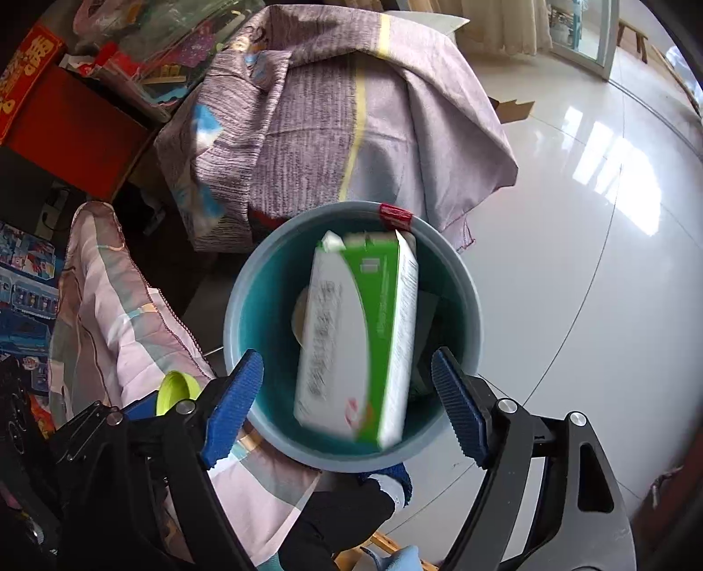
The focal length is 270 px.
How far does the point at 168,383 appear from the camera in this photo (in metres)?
0.154

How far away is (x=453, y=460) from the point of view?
0.481 meters

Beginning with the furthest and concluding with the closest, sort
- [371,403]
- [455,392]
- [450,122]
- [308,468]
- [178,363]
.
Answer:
[450,122], [178,363], [308,468], [371,403], [455,392]

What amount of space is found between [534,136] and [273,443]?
0.966 m

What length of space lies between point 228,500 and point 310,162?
31.5cm

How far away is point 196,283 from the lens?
0.714 meters

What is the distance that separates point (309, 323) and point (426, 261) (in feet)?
0.373

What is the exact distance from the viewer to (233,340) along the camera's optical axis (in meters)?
0.246

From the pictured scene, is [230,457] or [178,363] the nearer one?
[230,457]

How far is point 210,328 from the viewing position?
0.714 m

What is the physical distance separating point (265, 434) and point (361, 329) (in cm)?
13.4

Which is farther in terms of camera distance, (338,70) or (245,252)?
(245,252)

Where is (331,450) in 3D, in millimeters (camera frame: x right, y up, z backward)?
(-14, -143, -199)

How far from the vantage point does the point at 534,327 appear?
498mm

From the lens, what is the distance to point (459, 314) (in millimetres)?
200

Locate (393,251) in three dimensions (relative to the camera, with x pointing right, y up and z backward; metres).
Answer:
(0.033, 0.023, -0.191)

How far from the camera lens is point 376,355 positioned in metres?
0.178

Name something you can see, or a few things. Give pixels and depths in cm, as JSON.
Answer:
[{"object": "round teal bin", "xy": [246, 303], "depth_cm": 26.1}, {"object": "purple cloth", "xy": [334, 105], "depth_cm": 23.6}, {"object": "lime green lid", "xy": [175, 391], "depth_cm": 15.7}]
